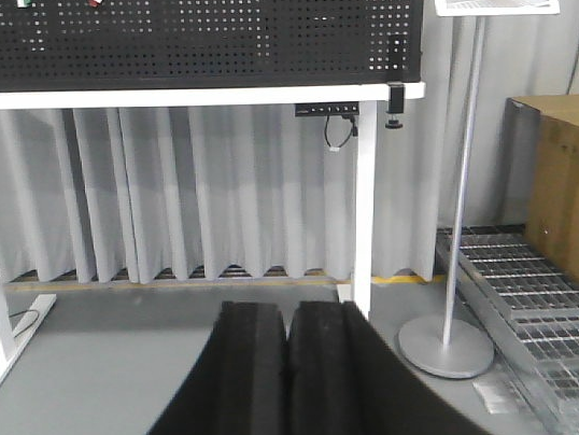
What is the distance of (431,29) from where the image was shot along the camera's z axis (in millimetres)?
1652

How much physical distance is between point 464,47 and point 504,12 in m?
0.62

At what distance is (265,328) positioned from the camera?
0.10 m

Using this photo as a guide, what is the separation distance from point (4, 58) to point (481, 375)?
140.9 centimetres

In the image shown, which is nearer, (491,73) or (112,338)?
(112,338)

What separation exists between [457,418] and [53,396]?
163.0 cm

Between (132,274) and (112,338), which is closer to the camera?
(112,338)

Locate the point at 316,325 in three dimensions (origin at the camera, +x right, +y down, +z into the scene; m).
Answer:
(0.005, 0.021, 0.105)

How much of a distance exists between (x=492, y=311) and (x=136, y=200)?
120.4cm

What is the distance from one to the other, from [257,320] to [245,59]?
0.99 m

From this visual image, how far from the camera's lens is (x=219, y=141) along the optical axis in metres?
1.82

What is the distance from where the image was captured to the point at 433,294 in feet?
6.38

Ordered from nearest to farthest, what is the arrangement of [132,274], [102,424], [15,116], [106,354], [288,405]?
[288,405] → [102,424] → [106,354] → [15,116] → [132,274]

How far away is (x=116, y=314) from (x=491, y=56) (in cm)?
155.7

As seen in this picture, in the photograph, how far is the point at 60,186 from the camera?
1884mm

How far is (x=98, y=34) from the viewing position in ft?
3.31

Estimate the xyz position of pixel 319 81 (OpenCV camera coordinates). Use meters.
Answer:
(0.059, -0.273, 1.063)

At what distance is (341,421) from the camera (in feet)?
0.26

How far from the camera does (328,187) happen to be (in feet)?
6.13

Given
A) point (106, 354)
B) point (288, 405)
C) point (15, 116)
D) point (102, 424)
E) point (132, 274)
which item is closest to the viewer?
point (288, 405)

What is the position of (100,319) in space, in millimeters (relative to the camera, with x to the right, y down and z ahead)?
(-637, 343, 1826)

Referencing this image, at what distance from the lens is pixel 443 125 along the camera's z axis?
5.828ft

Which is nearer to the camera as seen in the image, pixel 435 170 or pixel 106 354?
pixel 106 354
